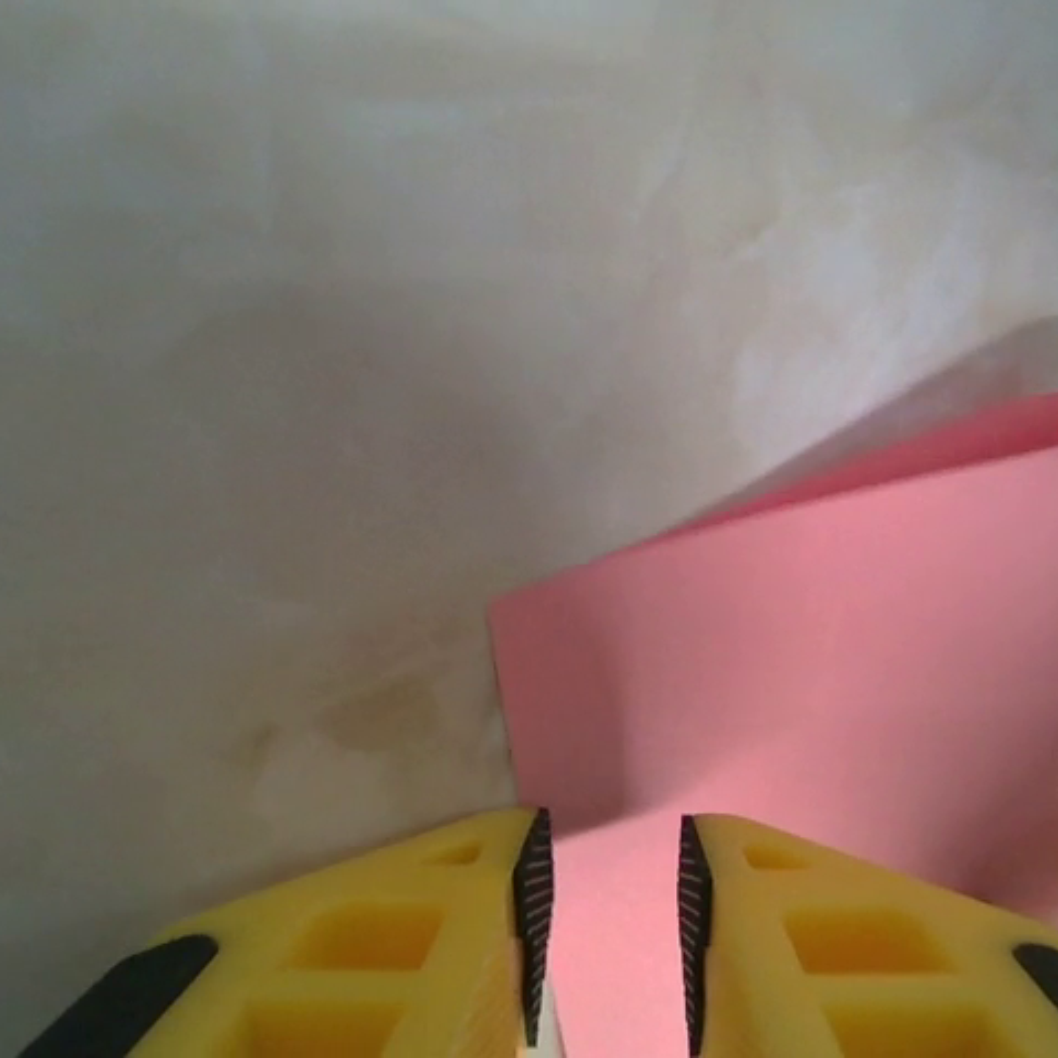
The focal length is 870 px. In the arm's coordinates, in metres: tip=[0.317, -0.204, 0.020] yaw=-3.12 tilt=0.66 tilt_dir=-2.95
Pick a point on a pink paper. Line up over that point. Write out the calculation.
Pink paper: pixel (856, 660)
Going straight down, the gripper lands at: (596, 834)
Offset right in the image ≈ 0.036 m
Offset up in the image ≈ 0.012 m
Image right, in the arm's axes = (cos(yaw), sin(yaw)) = (cos(-3.12), sin(-3.12)) = (-1.000, -0.022)
Image up, in the arm's axes = (-sin(yaw), cos(yaw)) = (0.022, -1.000)
Move = offset right × image right + offset up × image up = 0.036 × (-1.000, -0.022) + 0.012 × (0.022, -1.000) = (-0.036, -0.013) m
Goal = tip + move = (0.317, -0.204) + (-0.036, -0.013) = (0.281, -0.217) m
Length of the move = √((-0.036)² + (-0.013)²) = 0.038 m
Lined up to begin with (within 0.02 m)? 0.038 ≥ 0.02, so no
